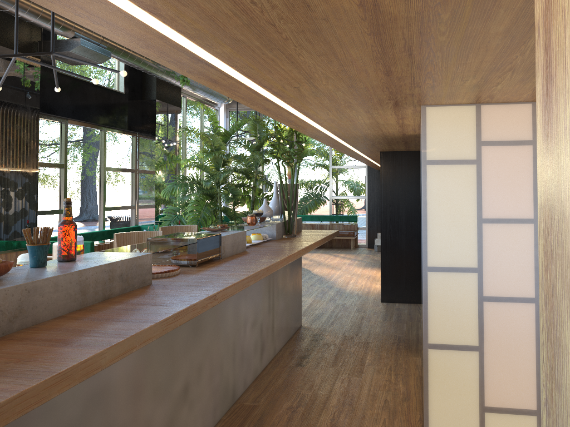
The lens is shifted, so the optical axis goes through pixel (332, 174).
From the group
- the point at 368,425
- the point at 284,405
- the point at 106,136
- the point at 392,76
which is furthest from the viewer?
the point at 106,136

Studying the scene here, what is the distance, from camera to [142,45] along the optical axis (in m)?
1.77

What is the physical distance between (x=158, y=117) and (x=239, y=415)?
743 centimetres

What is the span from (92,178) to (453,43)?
7.97 meters

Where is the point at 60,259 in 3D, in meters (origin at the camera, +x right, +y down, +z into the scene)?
(-1.16, 0.37, 2.12)

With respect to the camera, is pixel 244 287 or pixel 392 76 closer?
pixel 392 76

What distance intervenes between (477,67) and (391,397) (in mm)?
2550

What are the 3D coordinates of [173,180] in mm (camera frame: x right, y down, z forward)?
(-3273, 144, 10189)

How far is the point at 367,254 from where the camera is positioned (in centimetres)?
1147

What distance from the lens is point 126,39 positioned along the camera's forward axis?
1702 mm

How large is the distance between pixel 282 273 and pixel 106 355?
3.35m

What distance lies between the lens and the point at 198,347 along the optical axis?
2936 millimetres

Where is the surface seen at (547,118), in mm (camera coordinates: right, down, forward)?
(326, -85, 750)

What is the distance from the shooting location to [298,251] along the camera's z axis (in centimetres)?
370

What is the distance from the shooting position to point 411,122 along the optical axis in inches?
150

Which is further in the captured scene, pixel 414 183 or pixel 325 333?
pixel 414 183

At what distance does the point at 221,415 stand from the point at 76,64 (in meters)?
5.81

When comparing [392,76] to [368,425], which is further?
[368,425]

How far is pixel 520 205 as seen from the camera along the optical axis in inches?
115

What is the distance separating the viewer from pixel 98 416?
6.60ft

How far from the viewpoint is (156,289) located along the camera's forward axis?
7.49 feet

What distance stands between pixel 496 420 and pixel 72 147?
7.35m

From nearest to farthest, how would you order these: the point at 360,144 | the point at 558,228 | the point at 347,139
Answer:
the point at 558,228
the point at 347,139
the point at 360,144
